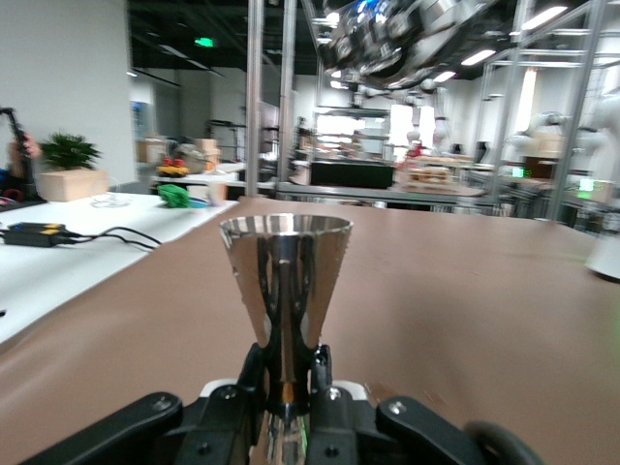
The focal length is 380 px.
Depth reading at pixel (x=544, y=232)? Roughly is fine.
Around 1197 mm.
How far does pixel (x=569, y=373) lie from the point of view of this shot? Roughly is fine.
Around 437 mm.
depth check: pixel (x=533, y=292) vs pixel (x=270, y=223), which is farther
Pixel (x=533, y=292).
Estimate how far from the lens pixel (x=413, y=197) is. Roughly is fine.
Around 2051 mm.
Distance of pixel (x=326, y=423) from the lens? Roughly is fine.
Around 99 mm.
